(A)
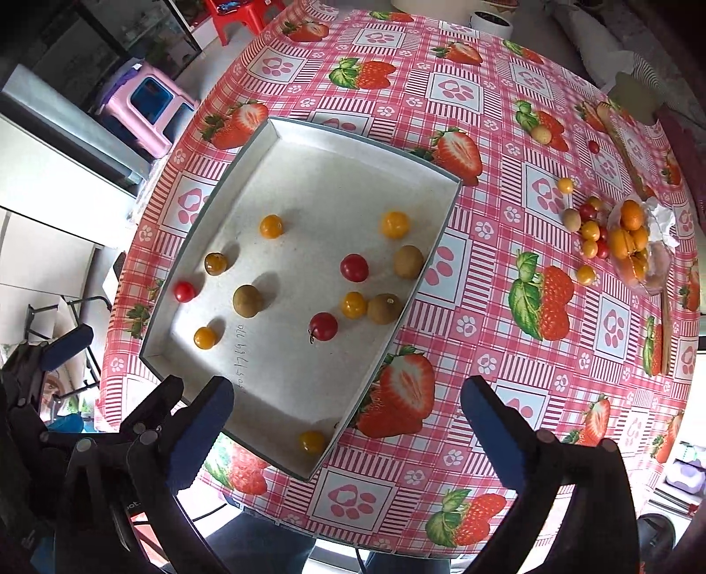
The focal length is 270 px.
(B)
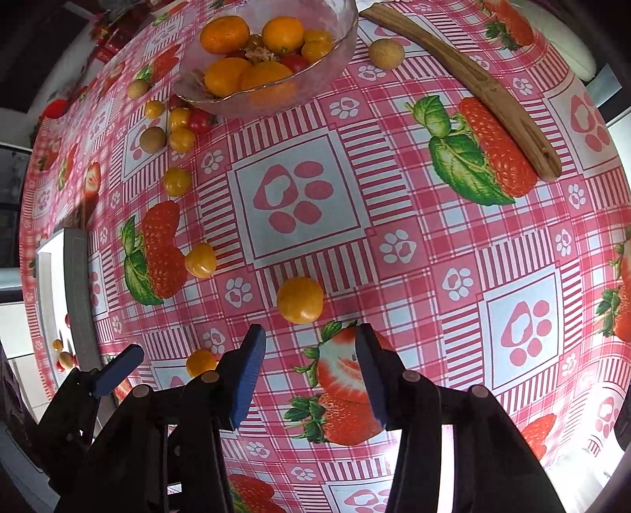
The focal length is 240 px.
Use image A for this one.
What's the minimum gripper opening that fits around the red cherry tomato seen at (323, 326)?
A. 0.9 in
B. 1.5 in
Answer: A
